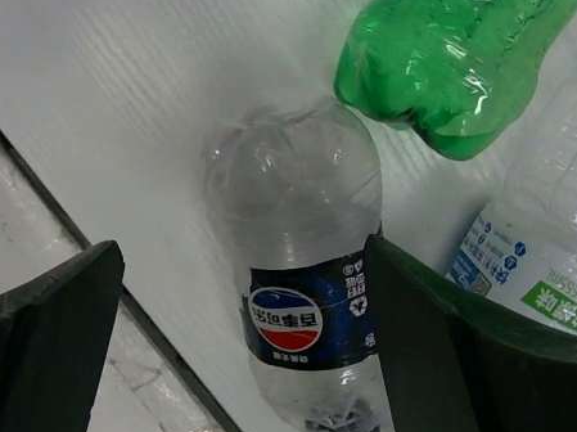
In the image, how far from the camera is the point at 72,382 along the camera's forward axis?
11.2cm

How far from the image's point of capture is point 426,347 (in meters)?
0.097

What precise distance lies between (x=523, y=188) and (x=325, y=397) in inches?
4.03

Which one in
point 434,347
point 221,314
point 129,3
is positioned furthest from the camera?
point 221,314

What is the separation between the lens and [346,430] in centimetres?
19.7

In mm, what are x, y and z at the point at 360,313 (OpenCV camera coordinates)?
(24, 32, 172)

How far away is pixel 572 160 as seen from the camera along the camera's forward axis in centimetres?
16.8

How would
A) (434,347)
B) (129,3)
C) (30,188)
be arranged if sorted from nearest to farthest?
(434,347)
(129,3)
(30,188)

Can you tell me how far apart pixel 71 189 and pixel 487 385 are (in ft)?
0.607

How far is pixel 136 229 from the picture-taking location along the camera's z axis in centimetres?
21.6

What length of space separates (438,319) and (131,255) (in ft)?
0.527

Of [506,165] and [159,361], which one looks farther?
[159,361]

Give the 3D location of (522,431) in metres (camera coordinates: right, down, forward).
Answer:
(0.027, 0.025, 0.063)

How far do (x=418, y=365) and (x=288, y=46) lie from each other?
133 mm

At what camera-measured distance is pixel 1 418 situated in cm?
8.2

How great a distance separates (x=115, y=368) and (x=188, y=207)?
0.087 m

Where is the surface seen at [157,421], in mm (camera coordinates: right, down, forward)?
(-63, 98, 246)

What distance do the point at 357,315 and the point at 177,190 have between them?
9.0 cm

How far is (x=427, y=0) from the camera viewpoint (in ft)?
0.493

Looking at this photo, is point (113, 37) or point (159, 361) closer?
point (113, 37)

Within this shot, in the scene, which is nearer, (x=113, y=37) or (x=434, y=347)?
(x=434, y=347)

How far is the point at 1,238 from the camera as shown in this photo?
0.700ft

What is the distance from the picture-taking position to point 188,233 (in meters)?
0.217
